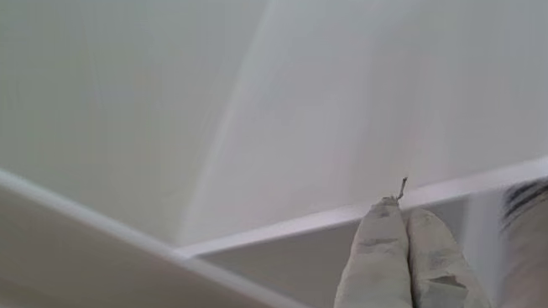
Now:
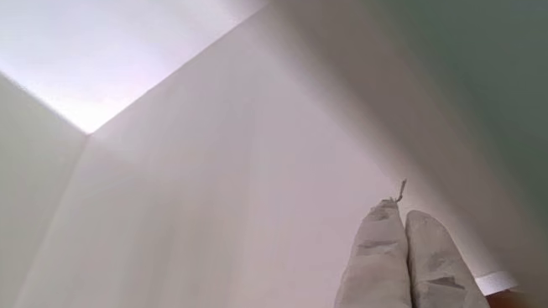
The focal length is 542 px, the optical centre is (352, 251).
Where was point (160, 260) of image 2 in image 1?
[413, 33]
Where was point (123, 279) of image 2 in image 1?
[361, 63]
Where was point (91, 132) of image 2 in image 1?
out of view
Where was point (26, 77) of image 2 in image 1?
out of view
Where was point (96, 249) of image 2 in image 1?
[318, 37]
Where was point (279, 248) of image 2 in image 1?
out of view
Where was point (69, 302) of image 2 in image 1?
[290, 98]
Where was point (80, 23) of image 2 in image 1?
out of view
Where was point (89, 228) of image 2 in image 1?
[307, 16]
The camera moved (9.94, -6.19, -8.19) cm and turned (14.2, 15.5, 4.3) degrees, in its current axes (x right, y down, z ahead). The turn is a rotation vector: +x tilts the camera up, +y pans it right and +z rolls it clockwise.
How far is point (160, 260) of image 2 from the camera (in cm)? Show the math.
In image 1: (413, 33)
Lens distortion: small
Corrected for the turn = (413, 33) rotated by (-14.2, -15.5, -4.3) degrees = (255, 179)
Parallax in x = 255 - 160 = 95 px
Pixels from centre = 255 - 352 = -97 px
Depth = (focal length * move right - pixels from centre * move ahead) / parallax = (542 * 9.94 - (-97) * (-8.19)) / 95 = (5387.48 - 794.43) / 95 = 4593.05 / 95 = 48.3 cm
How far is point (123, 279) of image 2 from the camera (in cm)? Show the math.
In image 1: (361, 63)
Lens distortion: small
Corrected for the turn = (361, 63) rotated by (-14.2, -15.5, -4.3) degrees = (205, 206)
Parallax in x = 205 - 123 = 82 px
Pixels from centre = 205 - 352 = -147 px
Depth = (focal length * move right - pixels from centre * move ahead) / parallax = (542 * 9.94 - (-147) * (-8.19)) / 82 = (5387.48 - 1203.93) / 82 = 4183.55 / 82 = 51.0 cm
